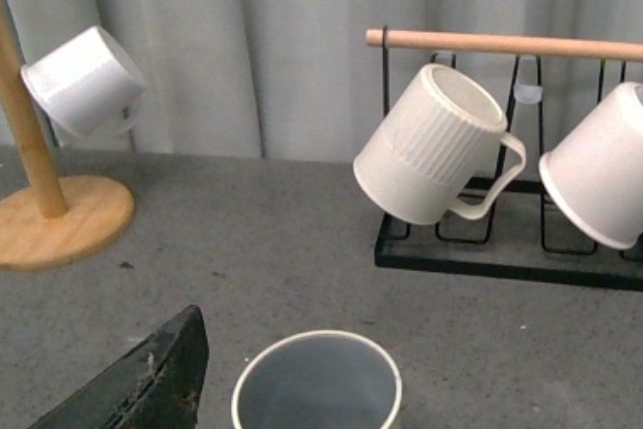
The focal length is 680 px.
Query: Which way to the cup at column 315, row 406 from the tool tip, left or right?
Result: left
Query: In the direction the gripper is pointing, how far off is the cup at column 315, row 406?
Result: 18.9 centimeters
